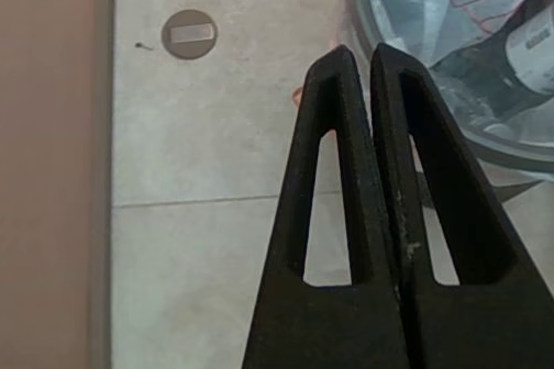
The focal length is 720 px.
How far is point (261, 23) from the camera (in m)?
0.777
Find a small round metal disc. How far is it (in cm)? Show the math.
Location: (190, 34)
Endpoints: (161, 34), (217, 34)
Apparent size = 217 − 161 = 56 px
Actual size ≈ 5.9 cm
Distance from the camera = focal length × actual size / apparent size = 720 × 5.9 / 56 = 75.9 cm
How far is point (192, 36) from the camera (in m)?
0.765
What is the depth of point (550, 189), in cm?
72.5
